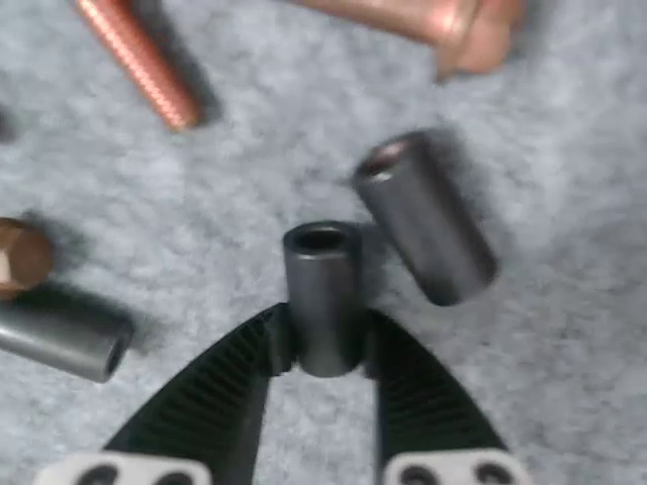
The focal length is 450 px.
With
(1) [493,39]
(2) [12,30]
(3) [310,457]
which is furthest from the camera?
(3) [310,457]

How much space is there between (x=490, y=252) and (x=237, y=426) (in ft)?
0.20

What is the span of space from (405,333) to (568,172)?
5.1cm

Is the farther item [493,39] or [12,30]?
[12,30]

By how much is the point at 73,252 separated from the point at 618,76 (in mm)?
133

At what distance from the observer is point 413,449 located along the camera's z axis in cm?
8.1

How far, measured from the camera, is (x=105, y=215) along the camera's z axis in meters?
0.11

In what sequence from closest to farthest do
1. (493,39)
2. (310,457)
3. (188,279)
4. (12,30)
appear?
(493,39) < (12,30) < (188,279) < (310,457)

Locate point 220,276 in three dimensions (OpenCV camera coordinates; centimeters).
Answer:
(-2.9, 0.9, 12.0)

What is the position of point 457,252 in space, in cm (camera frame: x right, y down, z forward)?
(2.5, 0.2, 9.2)

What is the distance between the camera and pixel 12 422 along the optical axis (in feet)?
0.53

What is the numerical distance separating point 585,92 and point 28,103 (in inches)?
4.66

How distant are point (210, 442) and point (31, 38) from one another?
0.09 metres

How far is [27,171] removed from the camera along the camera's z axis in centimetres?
11.0

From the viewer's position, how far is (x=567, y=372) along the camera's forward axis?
0.410 feet

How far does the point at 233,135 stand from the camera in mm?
101

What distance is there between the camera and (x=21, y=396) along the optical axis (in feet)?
0.50

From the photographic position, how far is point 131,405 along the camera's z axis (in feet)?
0.49

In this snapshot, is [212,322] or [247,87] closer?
[247,87]

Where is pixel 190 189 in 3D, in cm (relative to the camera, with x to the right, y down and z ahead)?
(-3.4, -1.3, 10.8)

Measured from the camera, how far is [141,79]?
8.9 cm

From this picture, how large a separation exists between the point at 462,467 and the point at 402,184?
0.05m

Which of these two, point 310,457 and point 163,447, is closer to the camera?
point 163,447
